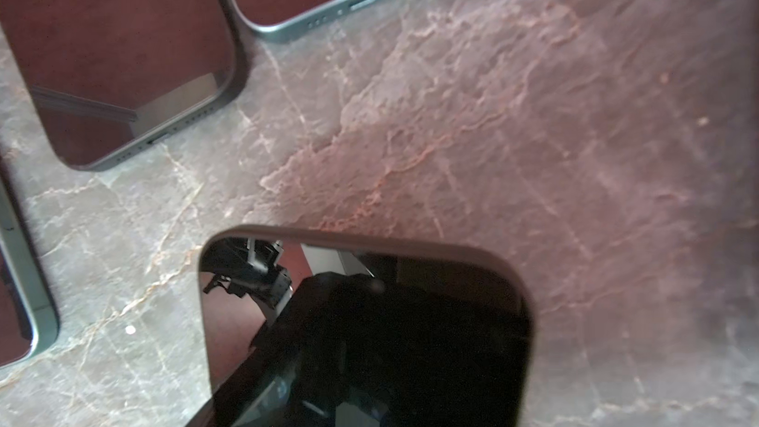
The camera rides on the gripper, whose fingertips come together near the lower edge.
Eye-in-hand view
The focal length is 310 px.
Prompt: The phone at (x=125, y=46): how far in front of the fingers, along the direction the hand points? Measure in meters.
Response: It's 0.049 meters.

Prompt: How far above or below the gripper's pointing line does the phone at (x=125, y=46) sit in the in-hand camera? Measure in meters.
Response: Offset is 0.093 meters up.

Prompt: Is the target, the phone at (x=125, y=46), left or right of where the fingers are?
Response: Confirmed: left.

